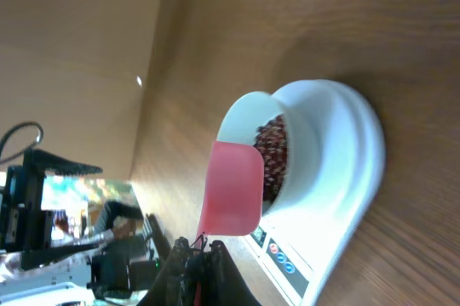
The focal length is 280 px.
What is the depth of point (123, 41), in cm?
91.4
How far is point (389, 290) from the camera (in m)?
0.216
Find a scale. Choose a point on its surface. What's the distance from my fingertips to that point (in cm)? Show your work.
Where the fingertips would meet: at (204, 254), depth ≈ 9.5 cm
Scale: at (297, 241), depth ≈ 27.6 cm
Ahead = object depth − fingertip depth = 27.6 − 9.5 = 18.1 cm
Right of the fingertips ≈ 9.2 cm
Down from the fingertips ≈ 5.5 cm
Straight-line distance = √(ahead² + right² + down²) = √(18.1² + 9.2² + 5.5²) = 21.0 cm
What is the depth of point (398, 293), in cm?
21.1
